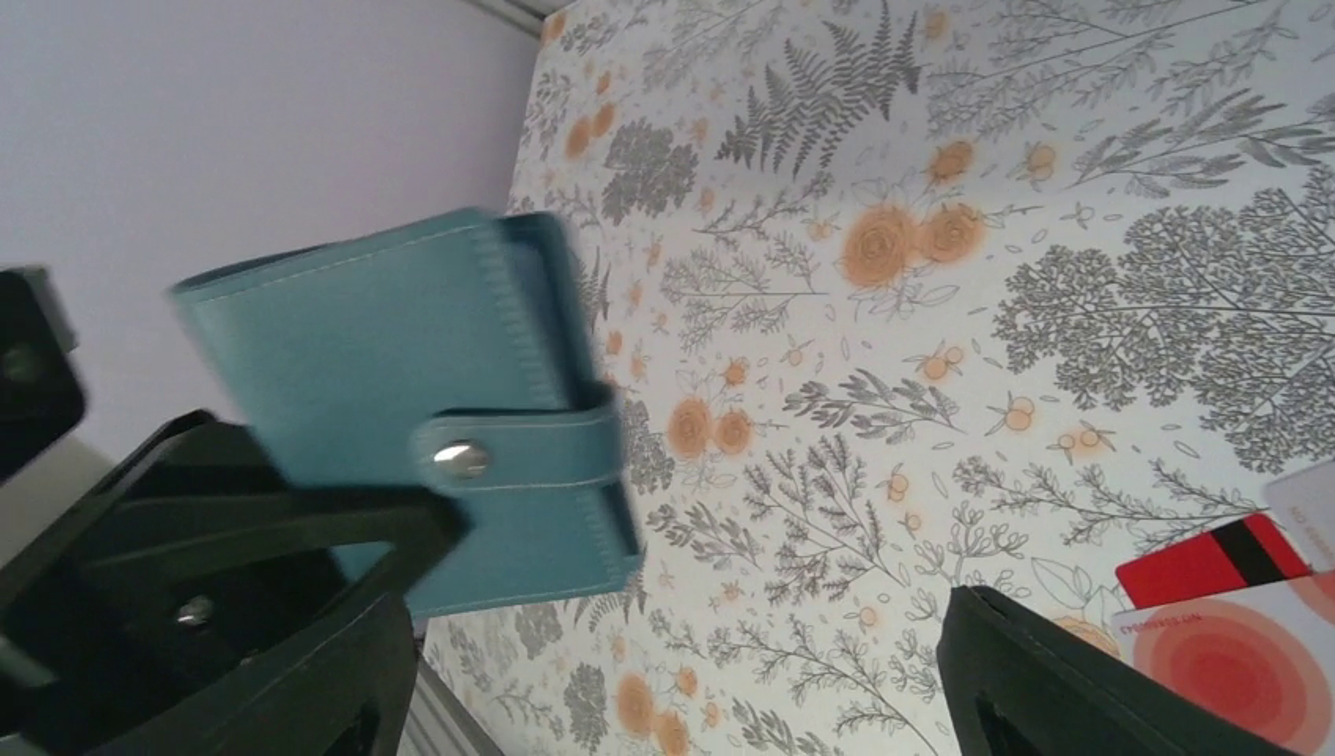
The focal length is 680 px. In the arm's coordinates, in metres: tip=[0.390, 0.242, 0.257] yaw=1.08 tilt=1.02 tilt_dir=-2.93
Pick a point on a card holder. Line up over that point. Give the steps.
Card holder: pixel (391, 342)
Spot straight below the gripper: (1167, 585)
Gap right in the image ≈ -0.063 m
Gap up in the image ≈ 0.052 m
Image right, in the arm's axes = (cos(yaw), sin(yaw)) = (cos(1.08), sin(1.08)) = (0.471, 0.882)
Image up, in the arm's axes = (-sin(yaw), cos(yaw)) = (-0.882, 0.471)
Move = gap right * image right + gap up * image up = -0.063 * (0.471, 0.882) + 0.052 * (-0.882, 0.471) = (-0.076, -0.031) m
Target = tip + move = (0.390, 0.242) + (-0.076, -0.031) = (0.314, 0.211) m
Distance to move = sqrt((-0.076)^2 + (-0.031)^2) = 0.082 m
Already lined up (within 0.02 m)? 0.082 >= 0.02, so no
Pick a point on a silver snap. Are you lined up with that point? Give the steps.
Silver snap: pixel (465, 460)
Spot straight below the gripper: (1167, 585)
Gap right in the image ≈ -0.071 m
Gap up in the image ≈ 0.031 m
Image right, in the arm's axes = (cos(yaw), sin(yaw)) = (cos(1.08), sin(1.08)) = (0.471, 0.882)
Image up, in the arm's axes = (-sin(yaw), cos(yaw)) = (-0.882, 0.471)
Move = gap right * image right + gap up * image up = -0.071 * (0.471, 0.882) + 0.031 * (-0.882, 0.471) = (-0.061, -0.048) m
Target = tip + move = (0.390, 0.242) + (-0.061, -0.048) = (0.329, 0.194) m
Distance to move = sqrt((-0.061)^2 + (-0.048)^2) = 0.078 m
Lined up (within 0.02 m)? 0.078 >= 0.02, so no
